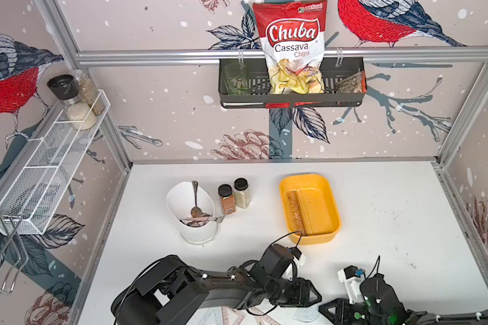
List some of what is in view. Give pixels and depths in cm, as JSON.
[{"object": "black lid jar on shelf", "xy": [65, 87], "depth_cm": 78.6}, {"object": "white bowl", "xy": [179, 197], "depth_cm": 91.6}, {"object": "glass jar on shelf", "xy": [88, 91], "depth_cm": 86.1}, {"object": "spice jar pale powder", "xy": [242, 193], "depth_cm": 103.8}, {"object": "red Chuba chips bag", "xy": [291, 34], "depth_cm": 81.8}, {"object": "spice jar orange powder", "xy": [228, 201], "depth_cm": 104.0}]
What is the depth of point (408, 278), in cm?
93.5
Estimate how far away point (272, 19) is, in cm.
80.3
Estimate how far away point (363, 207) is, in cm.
108.3
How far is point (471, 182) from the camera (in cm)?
111.5
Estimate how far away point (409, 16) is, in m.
0.902
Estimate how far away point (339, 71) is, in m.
0.944
